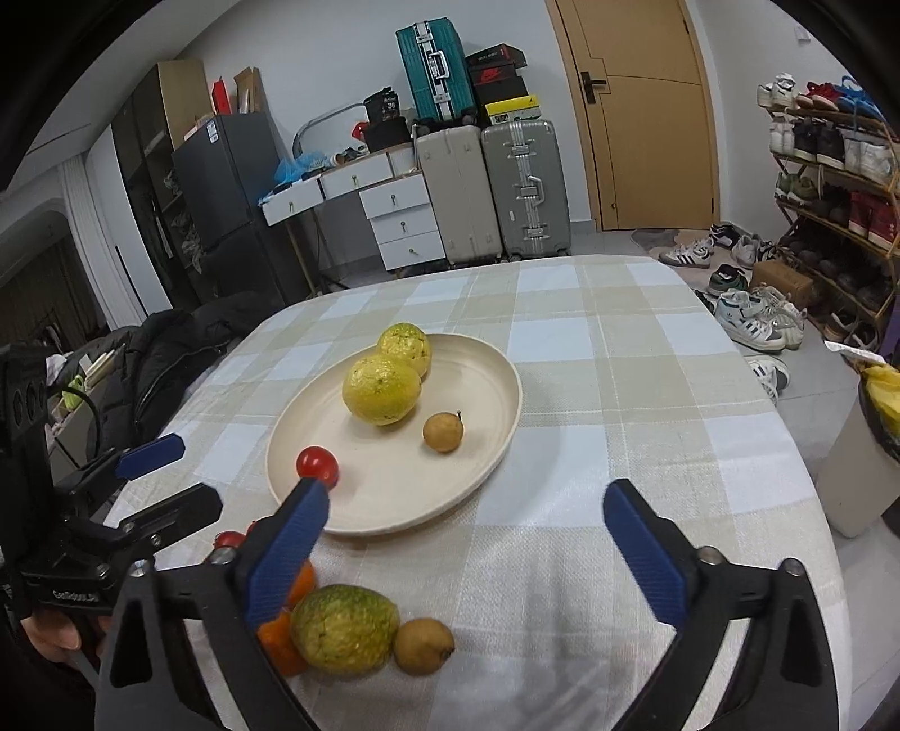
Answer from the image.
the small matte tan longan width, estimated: 0.03 metres
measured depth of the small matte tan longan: 0.22 metres
